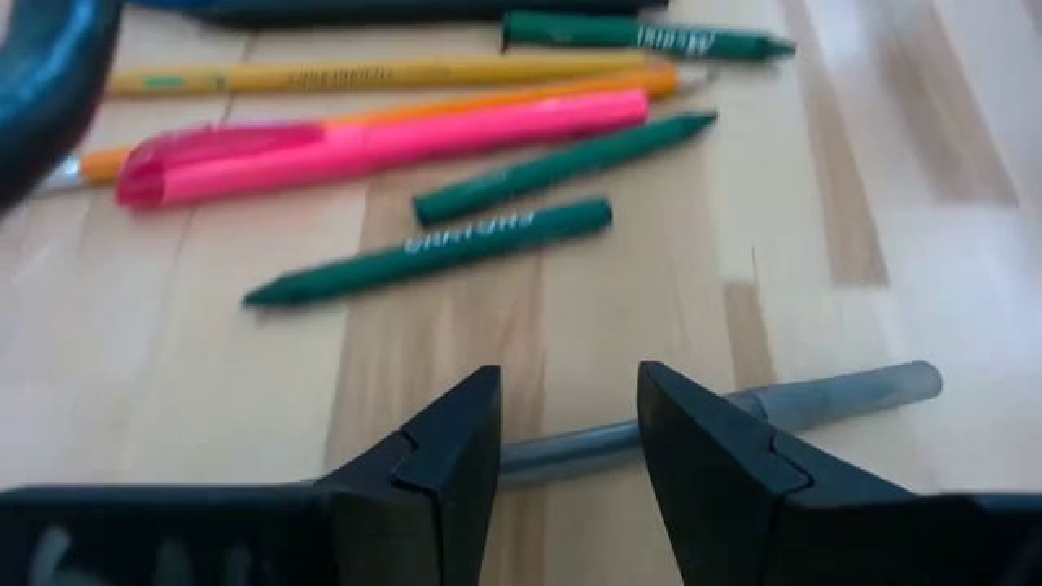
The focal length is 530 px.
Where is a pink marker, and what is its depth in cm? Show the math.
Pixel: (375, 139)
Opposite edges: (118, 178), (646, 94)
Apparent size = √((646 - 118)² + (178 - 94)²) = 535 px
Physical size ≈ 12.9 cm
Depth = focal length × physical size / apparent size = 530 × 12.9 / 535 = 12.8 cm
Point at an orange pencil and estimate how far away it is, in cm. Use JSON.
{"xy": [487, 100], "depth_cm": 13.3}
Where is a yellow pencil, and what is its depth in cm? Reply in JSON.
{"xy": [326, 74], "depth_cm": 13.9}
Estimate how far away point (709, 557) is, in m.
0.075
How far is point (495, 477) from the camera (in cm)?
9.5
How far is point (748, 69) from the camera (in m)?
0.146
